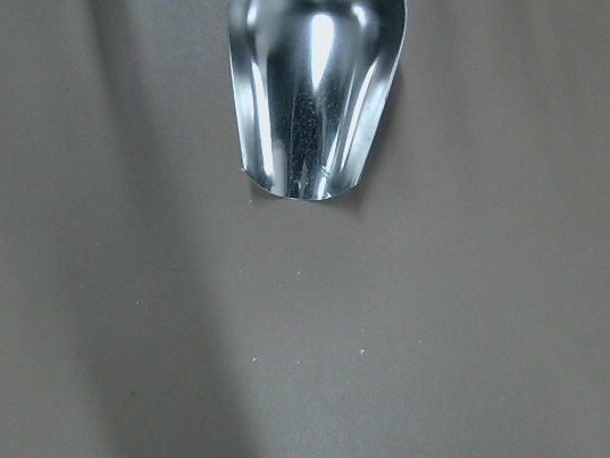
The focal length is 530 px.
Q: Let me know the depth of the spot at pixel x=453, y=77. [meters] Round it. Tell me briefly.
A: 0.33 m or so.
Q: distance from camera to the spot at pixel x=199, y=193 in meters? Round it. Tell me briefly.
A: It's 0.32 m away.
Q: Depth reading at the spot at pixel x=290, y=123 in meters? Round it. Tell me briefly.
A: I'd estimate 0.31 m.
Q: Work out how far the spot at pixel x=82, y=49 is from the camera's viewpoint. [meters] Round it. Tell me briefly.
A: I'd say 0.32 m.
Q: So how far away from us is the spot at pixel x=199, y=351 in this picture in meters? Round it. Tell me briefly.
A: I'd say 0.33 m.
Q: Give me the range from the camera to the spot at pixel x=477, y=341. [meters] Round it. Tell me briefly.
A: The depth is 0.33 m.
Q: Can you tell if the spot at pixel x=349, y=333 is more than 0.2 m away from the camera?
A: Yes
